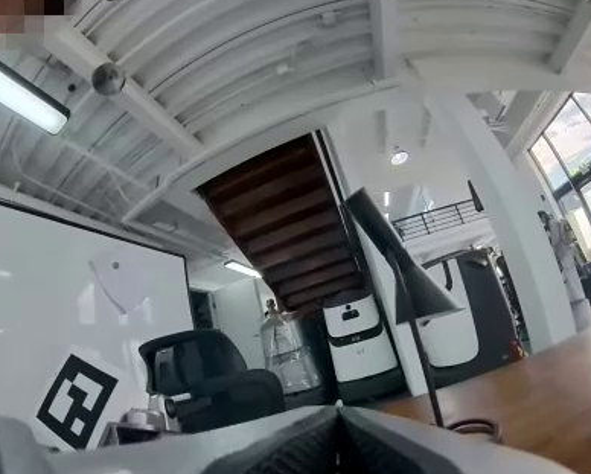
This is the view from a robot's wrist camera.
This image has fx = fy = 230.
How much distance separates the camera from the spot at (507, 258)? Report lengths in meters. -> 1.089 meters.
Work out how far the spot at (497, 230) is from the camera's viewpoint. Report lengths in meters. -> 1.167 meters.
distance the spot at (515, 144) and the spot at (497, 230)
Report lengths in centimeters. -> 615.8 centimeters.
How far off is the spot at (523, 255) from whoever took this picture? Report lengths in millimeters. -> 932 millimeters.
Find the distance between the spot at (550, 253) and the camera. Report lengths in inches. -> 33.3 inches.
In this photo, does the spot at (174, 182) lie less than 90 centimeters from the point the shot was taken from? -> No.
